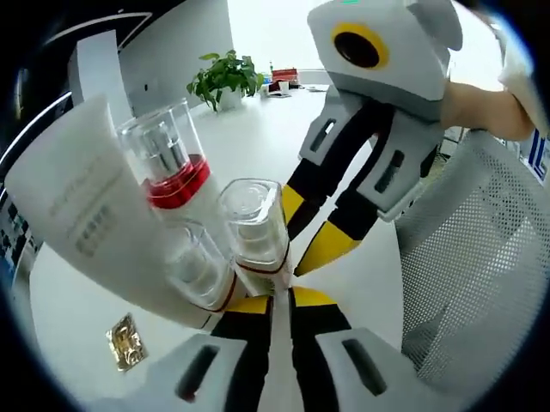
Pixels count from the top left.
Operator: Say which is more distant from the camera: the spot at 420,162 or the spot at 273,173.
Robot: That would be the spot at 273,173.
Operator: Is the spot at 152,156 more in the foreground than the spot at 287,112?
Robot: yes
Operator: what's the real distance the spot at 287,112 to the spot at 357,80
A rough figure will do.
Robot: Roughly 61 cm in a straight line.
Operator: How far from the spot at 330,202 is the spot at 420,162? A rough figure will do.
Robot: It comes to 17 cm.
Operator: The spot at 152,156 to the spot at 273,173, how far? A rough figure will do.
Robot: It's about 24 cm.
